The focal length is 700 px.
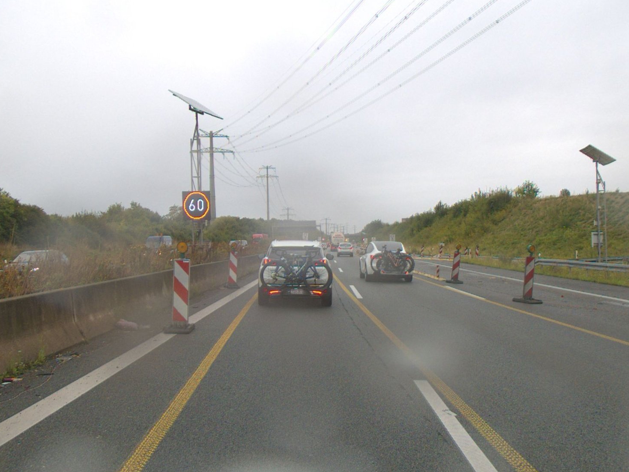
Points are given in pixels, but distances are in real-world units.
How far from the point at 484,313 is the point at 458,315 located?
681 mm

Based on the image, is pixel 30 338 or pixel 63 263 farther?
pixel 63 263

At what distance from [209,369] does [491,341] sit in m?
4.86

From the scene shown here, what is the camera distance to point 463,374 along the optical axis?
822cm

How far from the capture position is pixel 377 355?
31.7 feet

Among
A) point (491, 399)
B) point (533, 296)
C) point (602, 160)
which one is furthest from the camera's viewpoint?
point (602, 160)

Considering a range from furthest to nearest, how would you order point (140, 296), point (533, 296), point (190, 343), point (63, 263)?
1. point (533, 296)
2. point (140, 296)
3. point (63, 263)
4. point (190, 343)

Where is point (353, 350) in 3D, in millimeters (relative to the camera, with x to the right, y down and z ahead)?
(555, 1555, 9925)

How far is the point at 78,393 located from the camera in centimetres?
696

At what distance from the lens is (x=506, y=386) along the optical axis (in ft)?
24.8

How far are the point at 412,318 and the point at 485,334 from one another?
8.40 feet

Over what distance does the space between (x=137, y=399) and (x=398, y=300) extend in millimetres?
12735

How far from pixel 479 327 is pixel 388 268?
13885 mm

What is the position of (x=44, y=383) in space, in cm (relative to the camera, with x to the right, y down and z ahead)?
(-291, 151, 744)

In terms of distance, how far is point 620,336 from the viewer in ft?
38.6

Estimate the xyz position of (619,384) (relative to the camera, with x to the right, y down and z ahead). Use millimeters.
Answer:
(3391, 1568, 7759)

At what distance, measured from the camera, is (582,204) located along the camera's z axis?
235ft

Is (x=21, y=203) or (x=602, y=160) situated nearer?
(x=602, y=160)

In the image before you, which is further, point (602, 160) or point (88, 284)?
point (602, 160)

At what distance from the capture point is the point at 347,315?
14.8m

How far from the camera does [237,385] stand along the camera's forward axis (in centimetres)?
746

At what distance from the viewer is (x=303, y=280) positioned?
52.0 feet

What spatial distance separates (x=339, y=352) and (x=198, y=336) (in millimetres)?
2641
